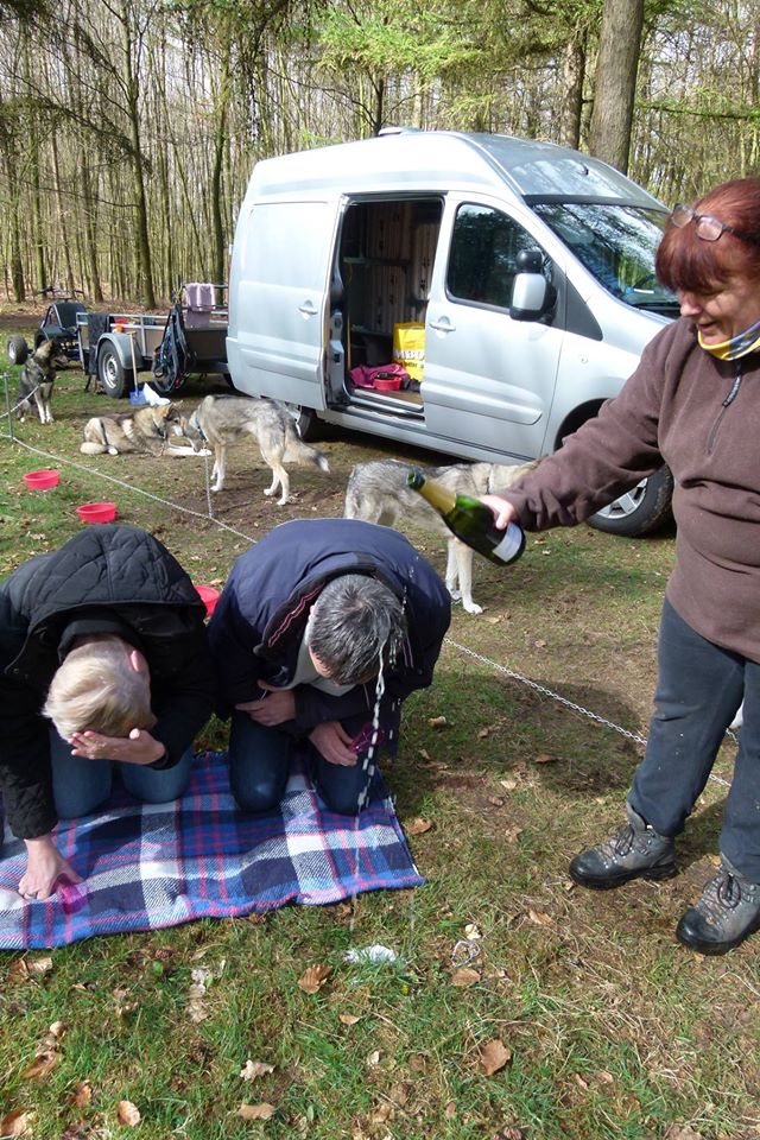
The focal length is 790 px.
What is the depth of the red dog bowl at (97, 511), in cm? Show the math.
Edge pixels: (76, 513), (117, 511)
True span ≈ 31.9 cm
Apparent span = √((117 − 76)² + (513 − 511)²) = 41 px
Distance = focal length × true span / apparent span = 790 × 31.9 / 41 = 614.7 cm
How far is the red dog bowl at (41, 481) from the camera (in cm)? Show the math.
Edge pixels: (23, 480), (60, 480)
True span ≈ 32.3 cm
Apparent span = 60 − 23 = 37 px
Distance = focal length × true span / apparent span = 790 × 32.3 / 37 = 689.6 cm
